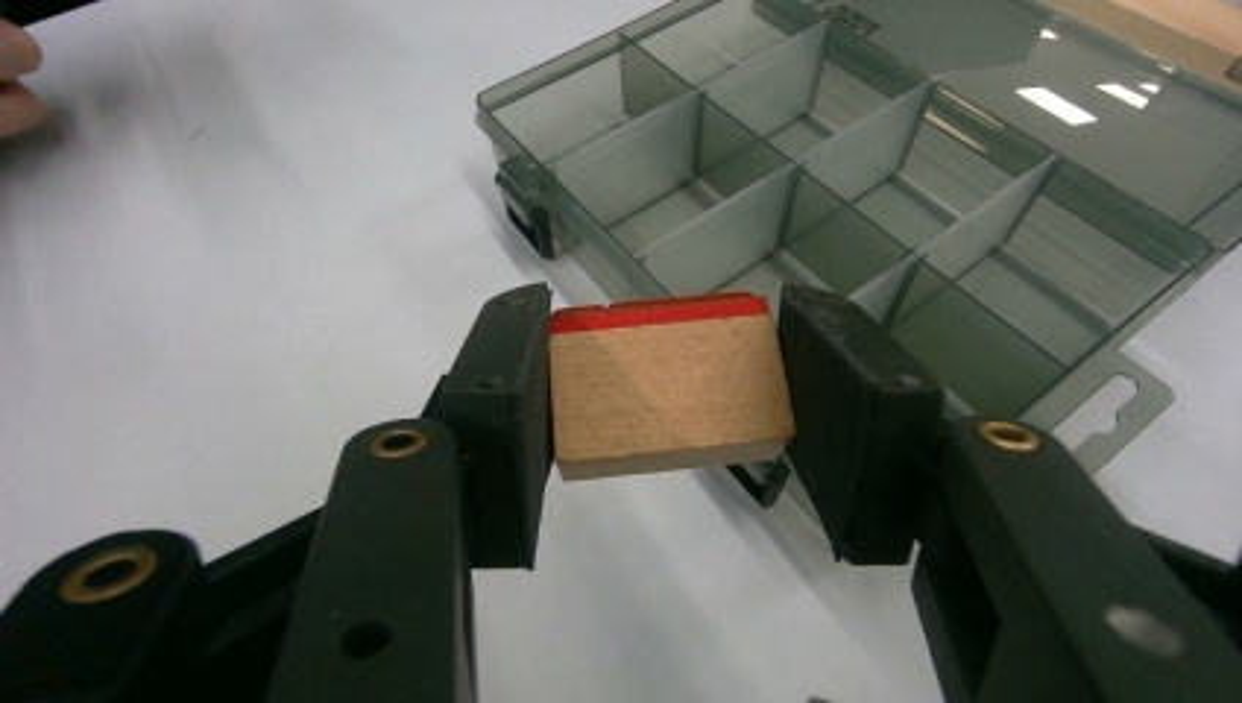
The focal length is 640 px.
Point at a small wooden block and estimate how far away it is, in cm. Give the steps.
Position in the image: (666, 399)
Endpoints: (659, 299), (677, 468)
Apparent size = √((677 − 659)² + (468 − 299)²) = 170 px
Physical size ≈ 2.6 cm
Depth = focal length × physical size / apparent size = 640 × 2.6 / 170 = 9.8 cm
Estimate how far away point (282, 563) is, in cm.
6.6
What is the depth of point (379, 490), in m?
0.063
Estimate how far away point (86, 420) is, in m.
0.214
